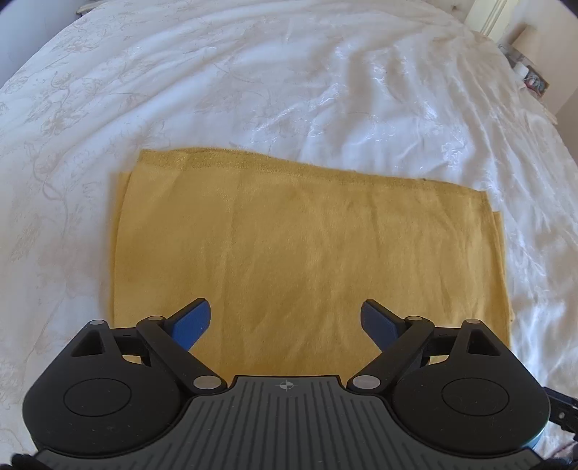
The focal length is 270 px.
[request] How far is the spot at pixel (258, 72) from where the picture was taken, in centimeters? Answer in a sentence.
[reply] Judging by eye, the spot at pixel (258, 72) is 31.7 cm from the camera.
[request] Does the spot at pixel (392, 287) lie beyond 13 cm of the camera?
[reply] yes
[request] Checking: how far is the spot at pixel (132, 136) from my camera right now, in centimeters? Answer in a sentence.
[reply] Judging by eye, the spot at pixel (132, 136) is 24.3 cm from the camera.
[request] Can you tell how far the spot at pixel (134, 337) is from the camera, in centimeters? Answer in a sentence.
[reply] Measured from the camera, the spot at pixel (134, 337) is 8.1 cm away.
[request] How much distance separates the camera from the spot at pixel (514, 276), in centimeters? Answer in a sentence.
[reply] The camera sees the spot at pixel (514, 276) at a depth of 25.3 cm.
[request] Give the depth of the spot at pixel (205, 113) relative to the camera. Use centimeters. Answer in a sentence.
[reply] The spot at pixel (205, 113) has a depth from the camera of 26.8 cm.
